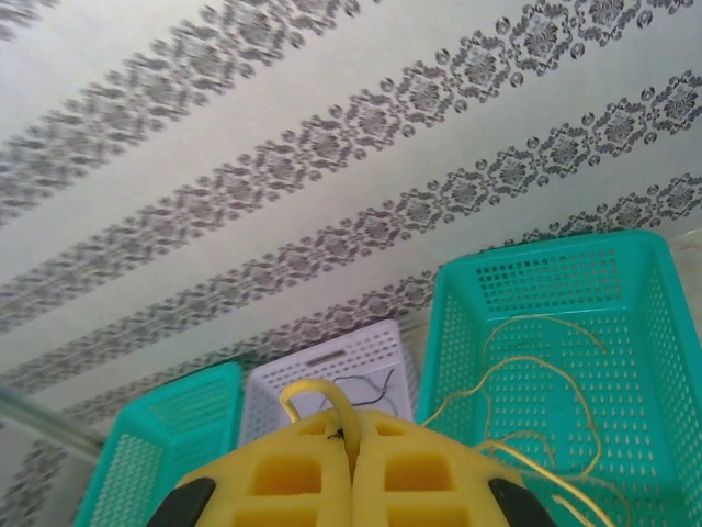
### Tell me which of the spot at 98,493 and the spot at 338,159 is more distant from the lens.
the spot at 98,493

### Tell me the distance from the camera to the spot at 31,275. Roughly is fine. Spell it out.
sixty centimetres

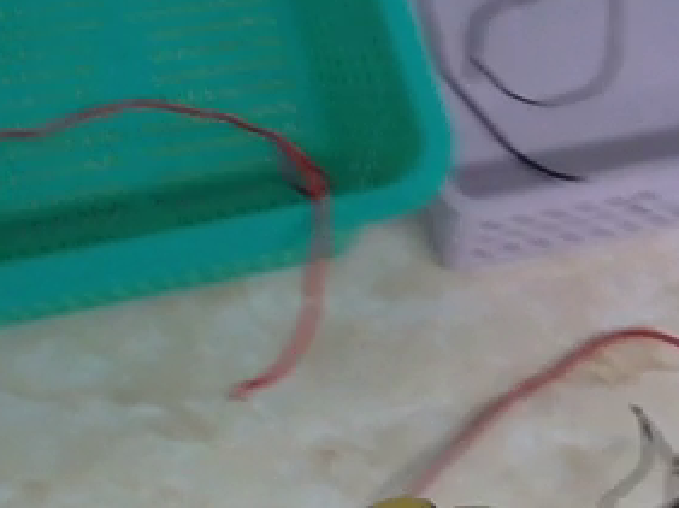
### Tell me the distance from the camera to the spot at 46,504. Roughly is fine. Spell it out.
forty-one centimetres

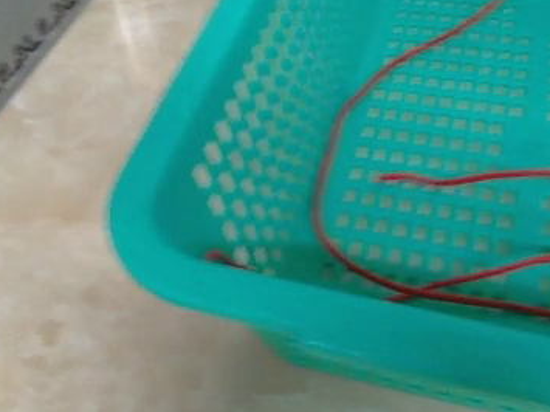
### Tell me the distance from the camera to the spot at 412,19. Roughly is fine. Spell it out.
thirty-eight centimetres

